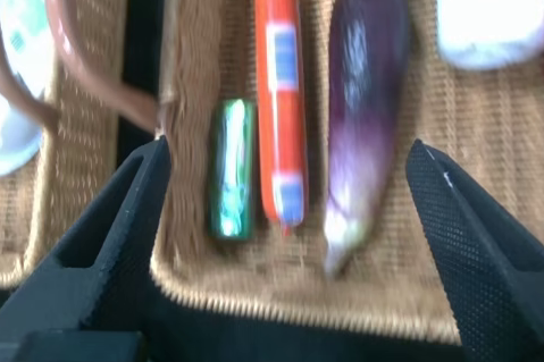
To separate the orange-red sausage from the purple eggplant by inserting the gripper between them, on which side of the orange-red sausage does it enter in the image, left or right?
right
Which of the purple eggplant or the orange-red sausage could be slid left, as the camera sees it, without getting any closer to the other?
the orange-red sausage
